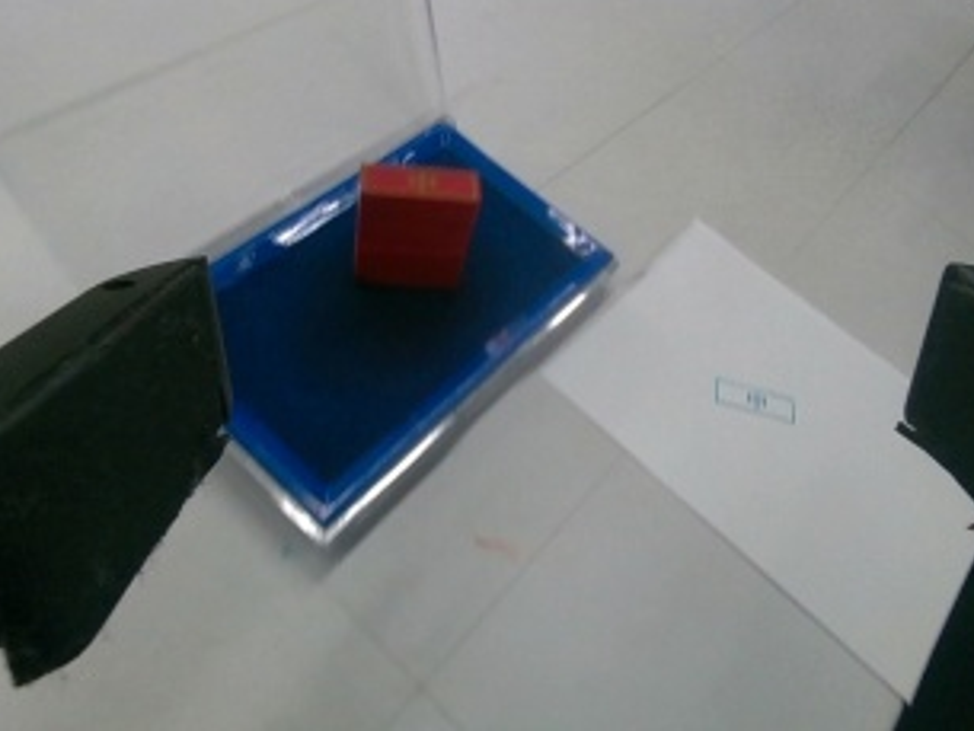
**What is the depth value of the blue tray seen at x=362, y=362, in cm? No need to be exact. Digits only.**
20

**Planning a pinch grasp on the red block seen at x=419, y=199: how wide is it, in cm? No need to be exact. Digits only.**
3

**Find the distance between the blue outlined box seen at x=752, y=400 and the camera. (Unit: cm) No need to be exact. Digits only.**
24

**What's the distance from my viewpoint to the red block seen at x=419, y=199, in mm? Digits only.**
183

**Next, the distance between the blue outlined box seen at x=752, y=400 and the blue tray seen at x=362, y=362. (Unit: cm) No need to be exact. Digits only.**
13

